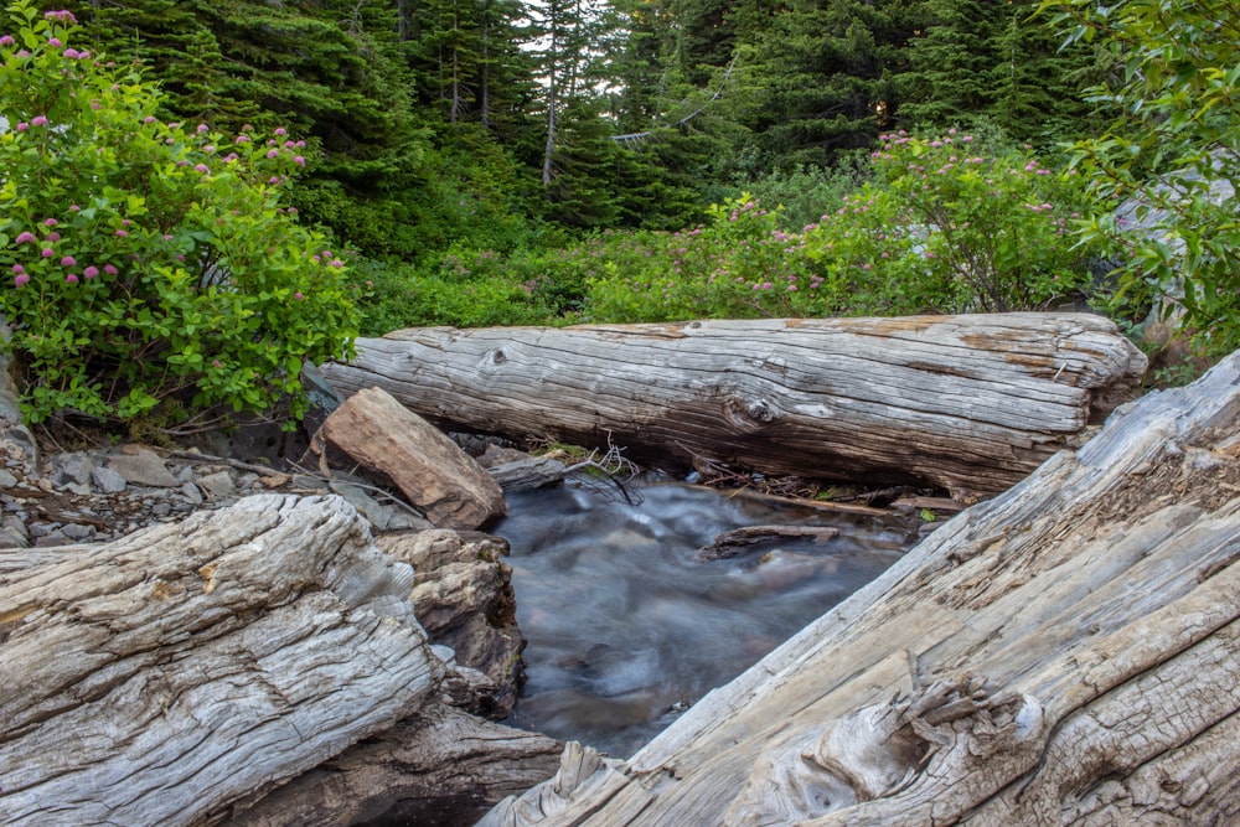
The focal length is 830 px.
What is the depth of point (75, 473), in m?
3.87
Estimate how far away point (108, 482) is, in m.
3.90
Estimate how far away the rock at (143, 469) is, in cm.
407.8
